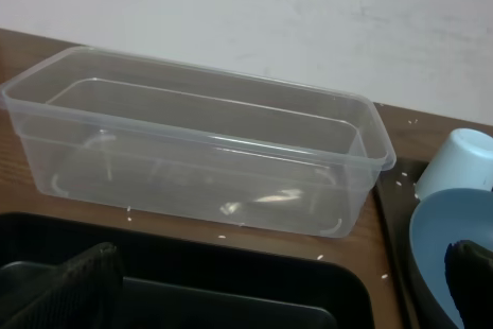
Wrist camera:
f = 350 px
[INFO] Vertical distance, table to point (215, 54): 3 cm
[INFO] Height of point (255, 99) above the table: 7 cm
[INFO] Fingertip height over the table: 16 cm
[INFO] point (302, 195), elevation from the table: 5 cm
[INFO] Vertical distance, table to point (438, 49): 11 cm
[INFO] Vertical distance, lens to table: 24 cm
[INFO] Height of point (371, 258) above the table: 0 cm
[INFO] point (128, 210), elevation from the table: 0 cm
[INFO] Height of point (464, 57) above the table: 11 cm
